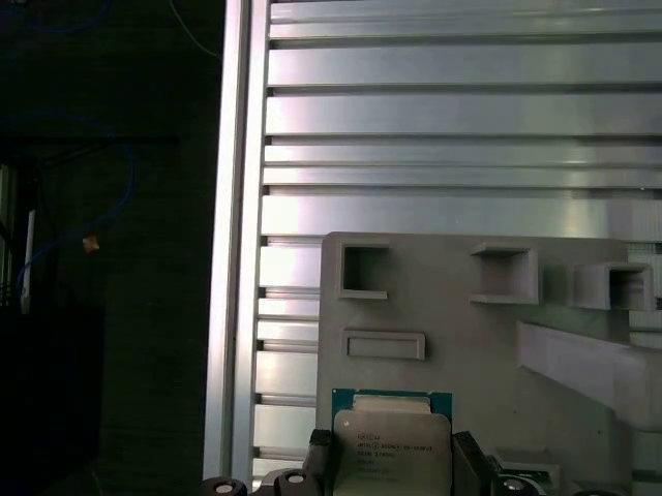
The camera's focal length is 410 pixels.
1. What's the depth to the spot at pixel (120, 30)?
about 123.5 centimeters
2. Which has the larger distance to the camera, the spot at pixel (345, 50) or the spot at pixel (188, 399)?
the spot at pixel (188, 399)
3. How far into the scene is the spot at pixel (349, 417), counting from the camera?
about 13.2 centimeters
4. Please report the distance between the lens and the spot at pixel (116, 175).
about 119.9 centimeters
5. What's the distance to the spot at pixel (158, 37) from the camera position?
about 122.2 centimeters
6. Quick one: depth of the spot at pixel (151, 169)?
about 119.2 centimeters
